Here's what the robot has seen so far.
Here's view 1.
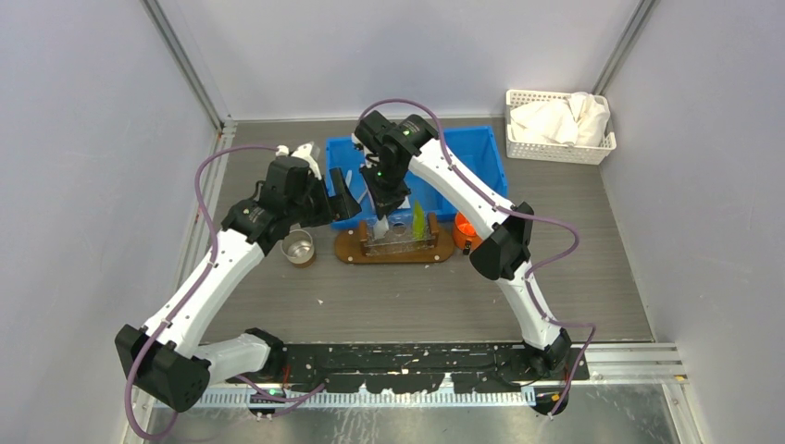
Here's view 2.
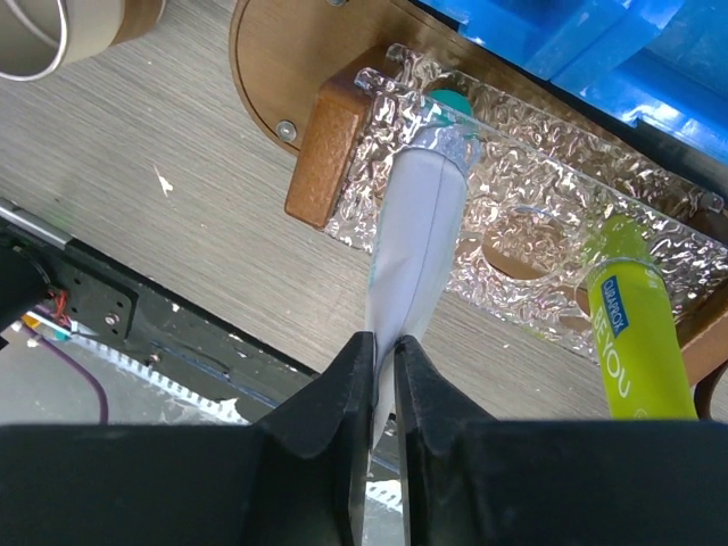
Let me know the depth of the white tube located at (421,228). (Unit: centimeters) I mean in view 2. 15.5 cm or so.
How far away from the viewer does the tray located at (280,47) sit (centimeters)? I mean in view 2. The camera is 25.0 cm from the tray located at (280,47).
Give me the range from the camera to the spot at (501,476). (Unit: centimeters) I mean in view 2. 3.3 cm.
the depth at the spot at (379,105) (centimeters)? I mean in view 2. Around 17.9 cm.
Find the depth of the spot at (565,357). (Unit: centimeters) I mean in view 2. 34.5 cm.
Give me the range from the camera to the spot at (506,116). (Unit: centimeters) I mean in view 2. 21.5 cm from the camera.
